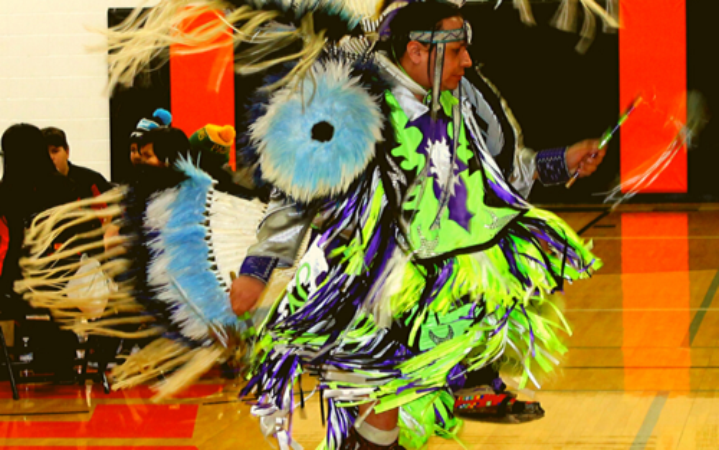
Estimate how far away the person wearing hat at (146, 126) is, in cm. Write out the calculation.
Edges: (170, 112), (130, 161)
True span ≈ 26.1 cm
Span in the image = √((170 - 130)² + (161 - 112)²) = 63 px
Focal length ≈ 1900 px
Depth = focal length · true span / span in the image = 1900 · 26.1 / 63 = 787.1 cm
